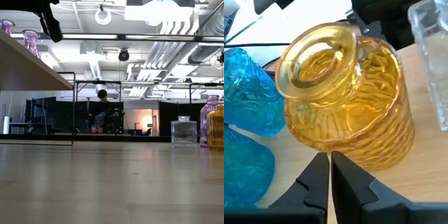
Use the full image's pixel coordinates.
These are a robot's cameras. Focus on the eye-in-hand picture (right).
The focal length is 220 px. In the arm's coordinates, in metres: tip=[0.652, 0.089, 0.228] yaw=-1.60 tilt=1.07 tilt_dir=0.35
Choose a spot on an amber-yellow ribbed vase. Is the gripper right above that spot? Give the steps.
Amber-yellow ribbed vase: at (347, 102)
Going straight down, the gripper lands at: (379, 197)
Offset right in the image ~ 0.013 m (measured parallel to the ground, though from here the point appears left of the landing spot)
Offset up in the image ~ 0.031 m
Image right, in the arm's axes = (cos(yaw), sin(yaw)) = (cos(-1.60), sin(-1.60)) = (-0.029, -1.000)
Image up, in the arm's axes = (-sin(yaw), cos(yaw)) = (1.000, -0.029)
Move = offset right * image right + offset up * image up = 0.013 * (-0.029, -1.000) + 0.031 * (1.000, -0.029) = (0.031, -0.014) m
Target = tip + move = (0.652, 0.089) + (0.031, -0.014) = (0.683, 0.075) m
Distance to move = sqrt(0.031**2 + (-0.014)**2) = 0.034 m
Lined up (within 0.02 m)? 0.034 >= 0.02, so no
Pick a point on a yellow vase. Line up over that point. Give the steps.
Yellow vase: at (358, 156)
Going straight down, the gripper lands at: (379, 197)
Offset right in the image ~ 0.003 m
Offset up in the image ~ 0.016 m
Image right, in the arm's axes = (cos(yaw), sin(yaw)) = (cos(-1.60), sin(-1.60)) = (-0.029, -1.000)
Image up, in the arm's axes = (-sin(yaw), cos(yaw)) = (1.000, -0.029)
Move = offset right * image right + offset up * image up = 0.003 * (-0.029, -1.000) + 0.016 * (1.000, -0.029) = (0.016, -0.003) m
Target = tip + move = (0.652, 0.089) + (0.016, -0.003) = (0.668, 0.086) m
Distance to move = sqrt(0.016**2 + (-0.003)**2) = 0.016 m
Lined up before the move (within 0.02 m)? 0.016 < 0.02, so yes
